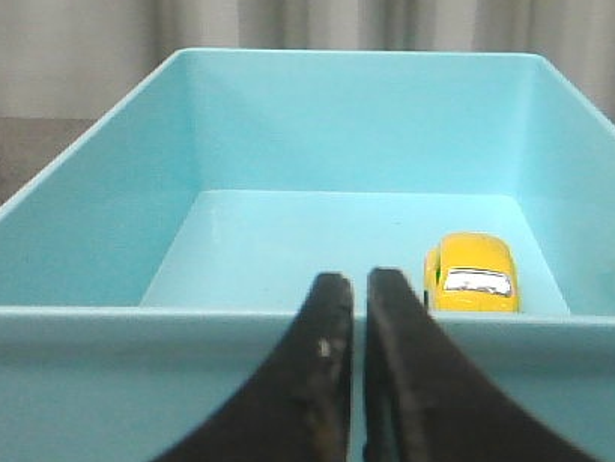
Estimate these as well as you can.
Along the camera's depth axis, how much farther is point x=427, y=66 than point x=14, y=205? 20.9 centimeters
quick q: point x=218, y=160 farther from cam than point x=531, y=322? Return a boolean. true
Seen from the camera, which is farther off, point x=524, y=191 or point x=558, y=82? point x=524, y=191
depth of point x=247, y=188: 52.3 centimeters
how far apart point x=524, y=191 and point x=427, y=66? 10.5 centimeters
